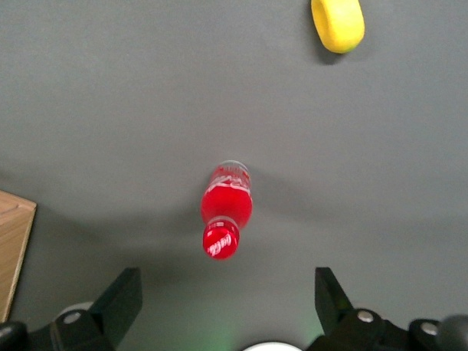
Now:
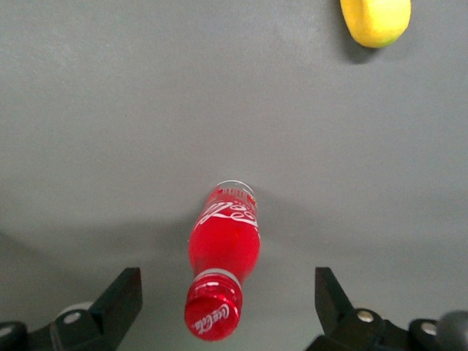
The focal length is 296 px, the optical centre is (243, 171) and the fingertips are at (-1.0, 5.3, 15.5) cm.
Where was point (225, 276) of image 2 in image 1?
[228, 220]
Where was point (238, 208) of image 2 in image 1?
[235, 180]
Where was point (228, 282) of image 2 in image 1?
[230, 223]
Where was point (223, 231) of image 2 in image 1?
[225, 194]
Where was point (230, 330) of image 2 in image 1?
[232, 252]
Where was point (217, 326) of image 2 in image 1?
[224, 248]
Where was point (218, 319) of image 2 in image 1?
[224, 245]
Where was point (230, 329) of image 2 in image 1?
[232, 251]
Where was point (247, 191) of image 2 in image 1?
[242, 169]
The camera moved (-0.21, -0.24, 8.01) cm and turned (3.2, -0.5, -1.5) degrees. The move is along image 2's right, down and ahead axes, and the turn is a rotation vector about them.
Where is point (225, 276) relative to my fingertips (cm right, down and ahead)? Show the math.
Same point in image 1: (228, 220)
Lens distortion: small
Without the rotation = (228, 220) rotated by (-3.2, 0.5, 1.5) degrees = (229, 237)
Parallax in y = 237 - 276 = -39 px
Pixels from centre = 237 - 171 = 66 px
Depth = (focal length × move down - pixels from centre × move ahead) / parallax = (296 × (-0.24) - 66 × 8.01) / (-39) = (-71.04 - 528.66) / (-39) = -599.7 / (-39) = 15.4 cm
Right of the camera = (x - centre x) × depth / focal length = (225 - 243) × 15.4 / 296 = -0.9 cm
Down from the camera = (y - centre y) × depth / focal length = (276 - 171) × 15.4 / 296 = 5.5 cm
Offset = (right, down, depth) - fingertips = (-0.9, 5.5, 15.4) - (-1.0, 5.3, 15.5) = (0.1, 0.2, -0.1) cm
Is that point where the fingertips would close? yes
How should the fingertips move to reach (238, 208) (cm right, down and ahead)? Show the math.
Same point in image 1: (235, 180)
Lens distortion: small
Without the rotation = (235, 180) rotated by (-3.2, 0.5, 1.5) degrees = (237, 196)
Parallax in y = 196 - 208 = -12 px
Pixels from centre = 196 - 171 = 25 px
Depth = (focal length × move down - pixels from centre × move ahead) / parallax = (296 × (-0.24) - 25 × 8.01) / (-12) = (-71.04 - 200.25) / (-12) = -271.29 / (-12) = 22.6 cm
Right of the camera = (x - centre x) × depth / focal length = (238 - 243) × 22.6 / 296 = -0.4 cm
Down from the camera = (y - centre y) × depth / focal length = (208 - 171) × 22.6 / 296 = 2.8 cm
Offset = (right, down, depth) - fingertips = (-0.4, 2.8, 22.6) - (-1.0, 5.3, 15.5) = (0.6, -2.5, 7.1) cm
Is that point where the fingertips would close? no
